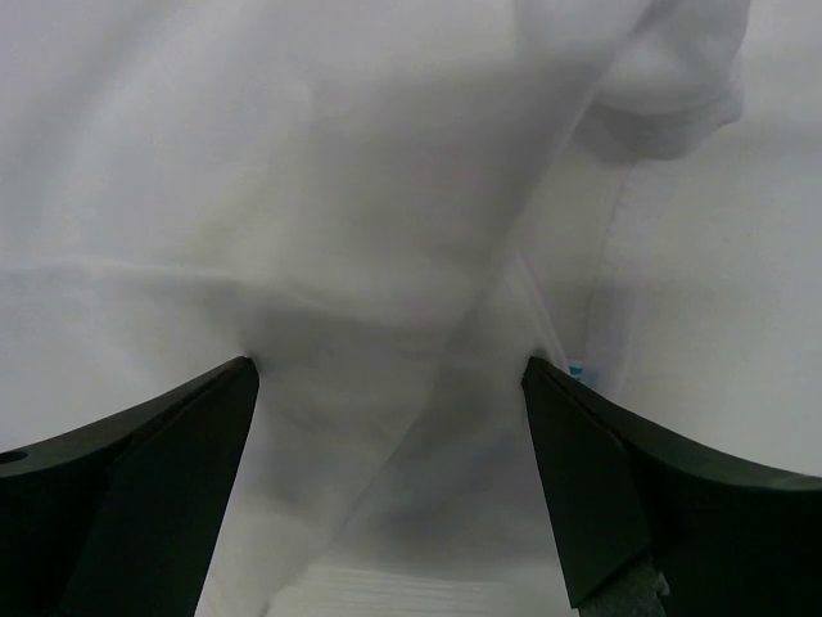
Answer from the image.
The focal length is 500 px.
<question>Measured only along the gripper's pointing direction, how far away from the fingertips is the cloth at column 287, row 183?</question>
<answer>Approximately 30 millimeters.</answer>
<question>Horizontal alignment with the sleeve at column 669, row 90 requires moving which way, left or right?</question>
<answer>Right.</answer>
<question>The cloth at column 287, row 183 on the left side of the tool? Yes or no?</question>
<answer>Yes.</answer>
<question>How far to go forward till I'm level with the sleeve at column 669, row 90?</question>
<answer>Approximately 32 millimeters.</answer>
